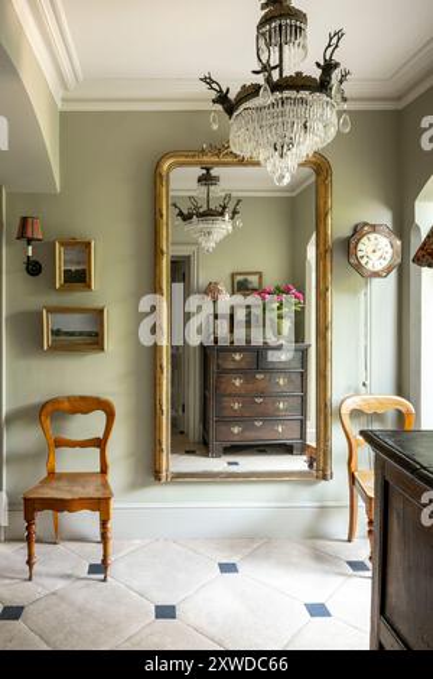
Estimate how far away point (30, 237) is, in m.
3.062
